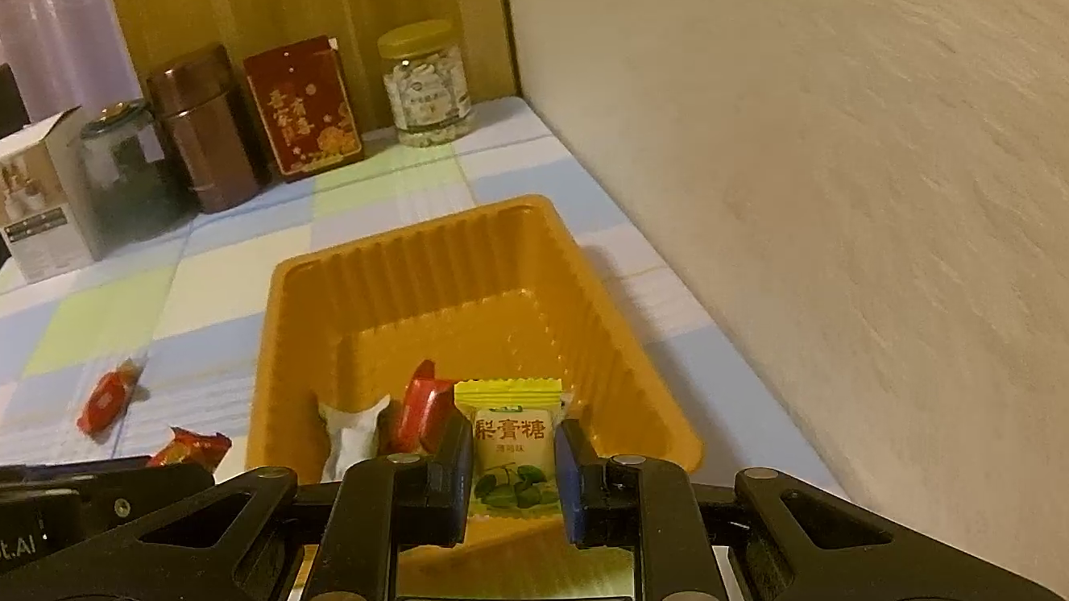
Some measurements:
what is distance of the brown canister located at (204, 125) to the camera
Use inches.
25.0 in.
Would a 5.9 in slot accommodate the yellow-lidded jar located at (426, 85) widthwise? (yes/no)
Yes.
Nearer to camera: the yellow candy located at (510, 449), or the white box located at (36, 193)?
The yellow candy.
